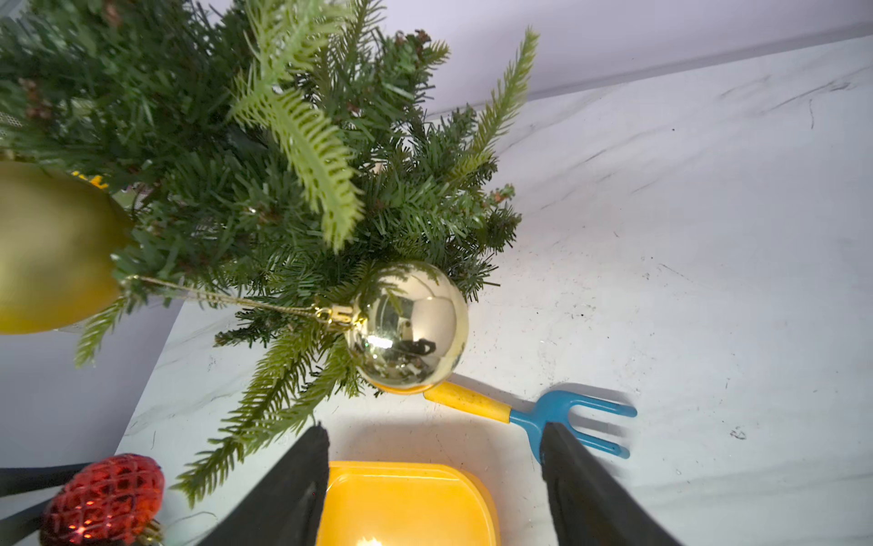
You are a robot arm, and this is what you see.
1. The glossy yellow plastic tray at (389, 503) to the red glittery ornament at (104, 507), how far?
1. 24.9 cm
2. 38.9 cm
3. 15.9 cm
1. 24.9 cm
